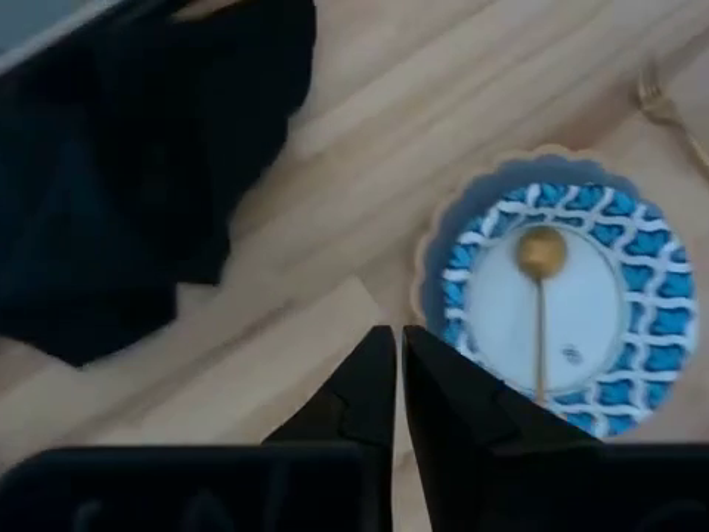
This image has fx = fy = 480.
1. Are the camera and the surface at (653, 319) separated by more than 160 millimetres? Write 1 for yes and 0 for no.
1
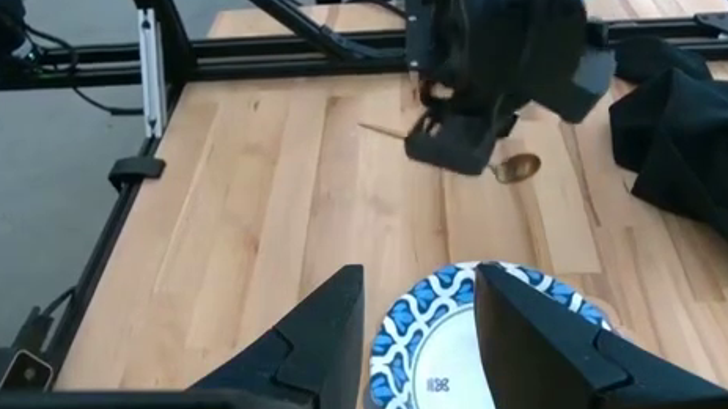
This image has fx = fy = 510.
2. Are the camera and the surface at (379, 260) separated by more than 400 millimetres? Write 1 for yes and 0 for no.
1
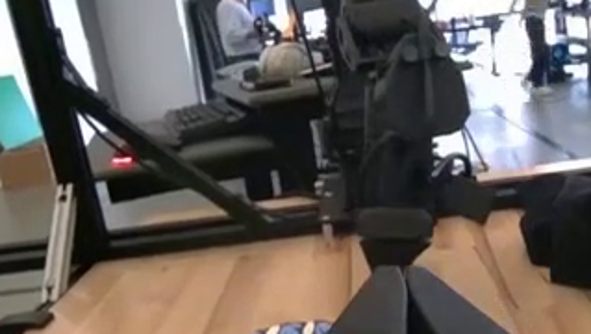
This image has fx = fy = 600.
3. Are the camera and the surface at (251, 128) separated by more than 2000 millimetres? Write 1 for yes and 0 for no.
0
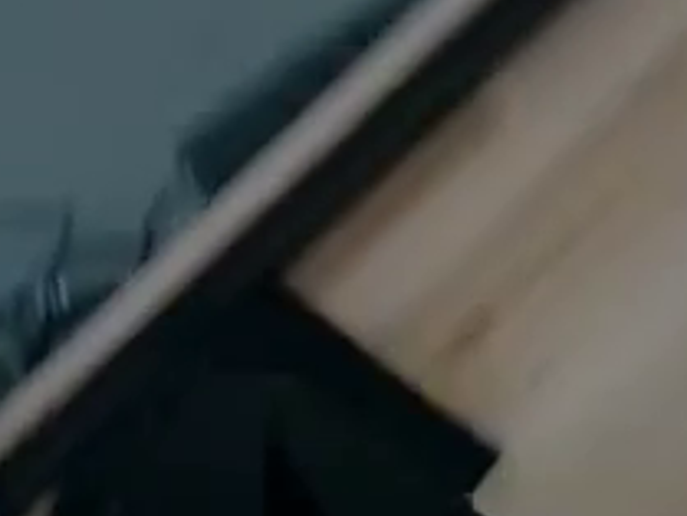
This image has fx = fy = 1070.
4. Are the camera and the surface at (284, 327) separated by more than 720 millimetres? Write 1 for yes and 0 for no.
0
